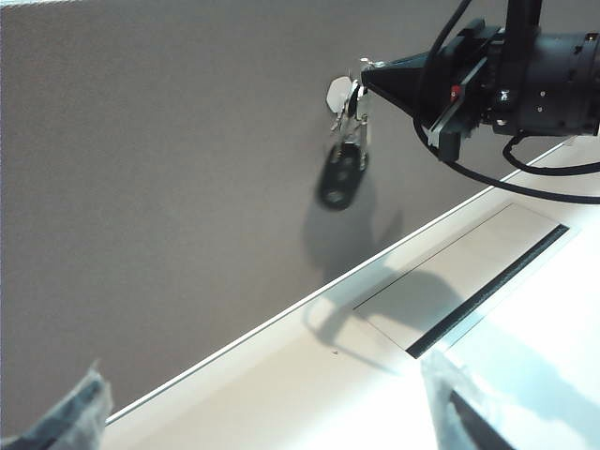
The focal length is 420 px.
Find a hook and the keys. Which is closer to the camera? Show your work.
Hook: at (337, 94), depth ~ 37.6 cm
Keys: at (345, 159), depth ~ 42.5 cm
Depths: 37.6 < 42.5
Closer: hook
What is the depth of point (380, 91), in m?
0.310
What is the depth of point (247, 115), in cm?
32.6
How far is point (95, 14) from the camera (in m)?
0.231
